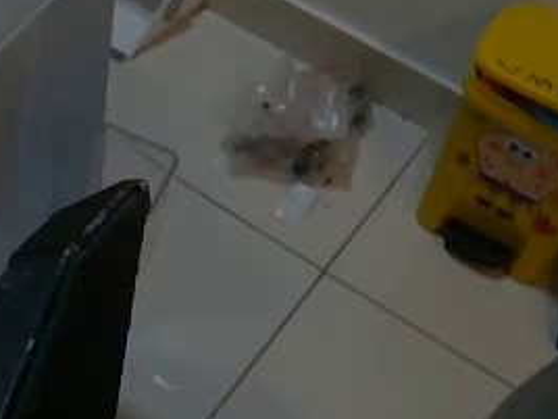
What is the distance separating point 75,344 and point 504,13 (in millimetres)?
1019

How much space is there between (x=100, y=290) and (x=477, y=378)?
38.70 inches

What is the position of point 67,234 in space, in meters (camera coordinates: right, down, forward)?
(-0.023, 0.002, 0.093)

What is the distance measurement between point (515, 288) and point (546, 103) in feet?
0.99

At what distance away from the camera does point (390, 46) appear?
122.8cm

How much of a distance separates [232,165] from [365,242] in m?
0.21

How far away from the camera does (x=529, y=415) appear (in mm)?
453

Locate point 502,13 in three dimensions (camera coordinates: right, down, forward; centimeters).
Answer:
(28.2, -24.7, 102.3)

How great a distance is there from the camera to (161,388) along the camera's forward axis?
3.138ft

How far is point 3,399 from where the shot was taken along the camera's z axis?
7.4 cm

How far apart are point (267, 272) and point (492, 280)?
0.31 metres

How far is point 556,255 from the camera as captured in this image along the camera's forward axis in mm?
1093

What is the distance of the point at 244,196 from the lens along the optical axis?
1.15 metres

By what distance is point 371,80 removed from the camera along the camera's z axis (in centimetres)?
128.9

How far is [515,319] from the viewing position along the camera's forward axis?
1093mm

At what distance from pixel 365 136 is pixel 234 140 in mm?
207

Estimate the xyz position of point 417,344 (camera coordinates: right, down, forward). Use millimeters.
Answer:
(170, 164, 1041)

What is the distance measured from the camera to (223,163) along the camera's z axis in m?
1.18
